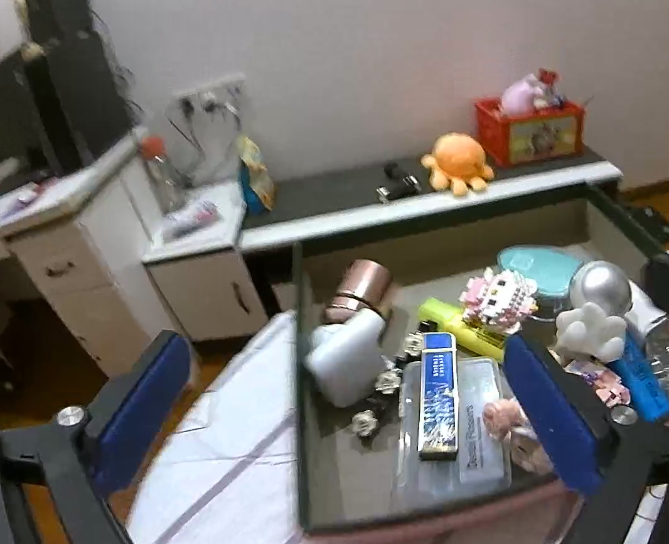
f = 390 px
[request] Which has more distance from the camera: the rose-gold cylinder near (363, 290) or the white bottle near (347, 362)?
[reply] the rose-gold cylinder
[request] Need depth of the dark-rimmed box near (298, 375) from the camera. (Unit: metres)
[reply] 0.22 metres
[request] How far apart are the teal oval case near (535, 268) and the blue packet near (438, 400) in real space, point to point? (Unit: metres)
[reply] 0.14 metres
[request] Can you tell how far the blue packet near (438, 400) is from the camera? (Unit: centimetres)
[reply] 19 centimetres
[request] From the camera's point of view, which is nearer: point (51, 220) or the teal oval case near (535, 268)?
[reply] the teal oval case near (535, 268)
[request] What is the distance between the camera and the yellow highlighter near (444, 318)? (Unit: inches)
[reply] 11 inches
